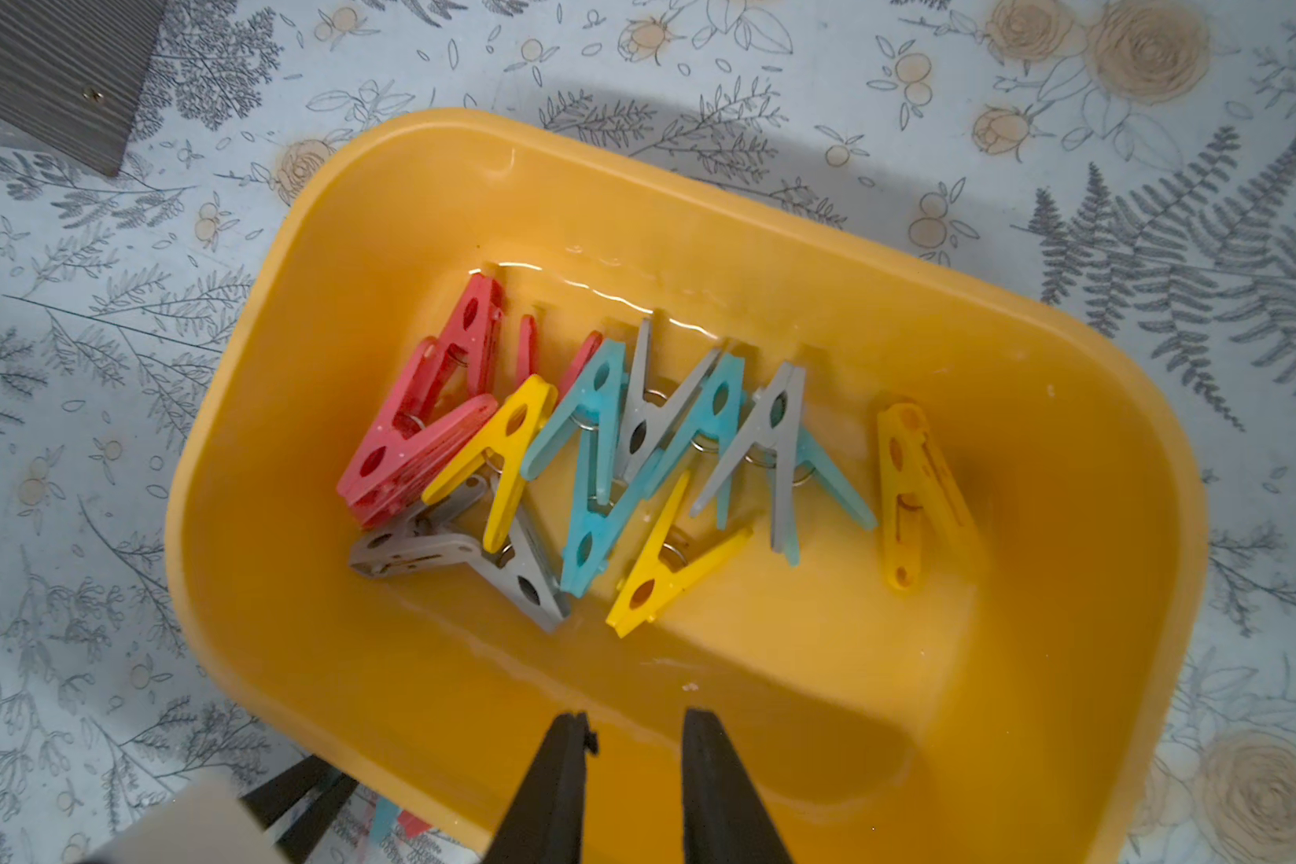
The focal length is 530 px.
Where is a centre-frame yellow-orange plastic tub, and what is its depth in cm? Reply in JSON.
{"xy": [941, 723], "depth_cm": 17.2}
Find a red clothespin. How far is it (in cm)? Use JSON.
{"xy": [406, 448], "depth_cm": 18.3}
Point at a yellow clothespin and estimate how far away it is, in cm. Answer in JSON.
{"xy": [653, 586], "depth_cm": 18.4}
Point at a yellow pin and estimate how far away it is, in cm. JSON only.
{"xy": [920, 494], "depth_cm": 16.7}
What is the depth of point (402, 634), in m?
0.19
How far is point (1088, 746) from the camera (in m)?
0.12
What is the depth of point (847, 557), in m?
0.18
